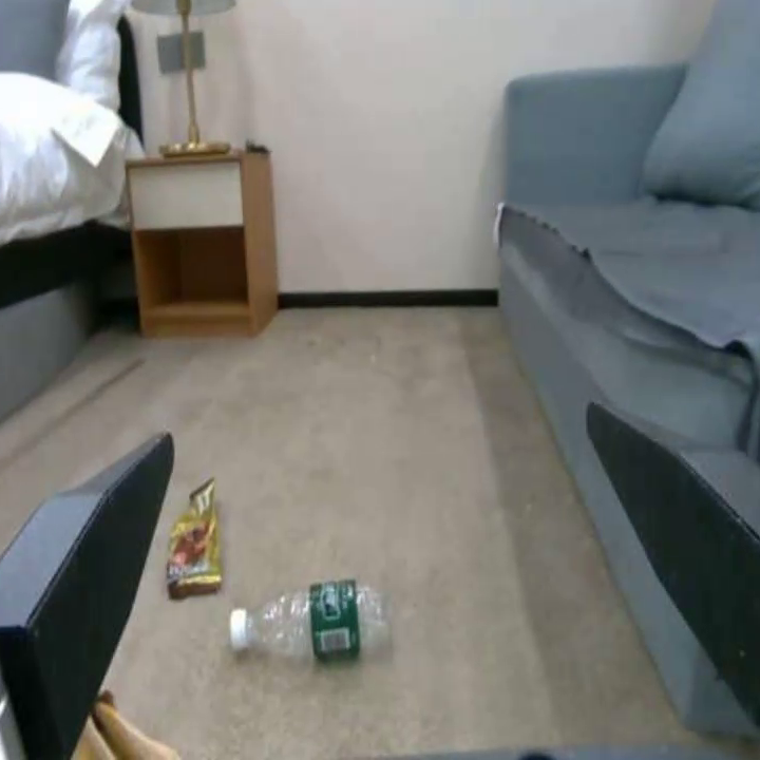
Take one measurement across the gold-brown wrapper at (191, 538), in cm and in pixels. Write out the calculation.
Actual span ≈ 7.4 cm
Opposite edges: (169, 541), (219, 536)
Span in the image = sqrt((219 - 169)^2 + (541 - 536)^2) = 50 px
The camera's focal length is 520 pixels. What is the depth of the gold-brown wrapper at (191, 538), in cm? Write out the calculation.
Depth = focal length * actual span / span in the image = 520 * 7.4 / 50 = 77.0 cm
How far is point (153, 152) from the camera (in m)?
1.92
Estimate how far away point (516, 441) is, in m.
1.00
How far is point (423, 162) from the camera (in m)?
1.81
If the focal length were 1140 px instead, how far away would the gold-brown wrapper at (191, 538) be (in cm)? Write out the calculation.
Depth = focal length * actual span / span in the image = 1140 * 7.4 / 50 = 168.7 cm
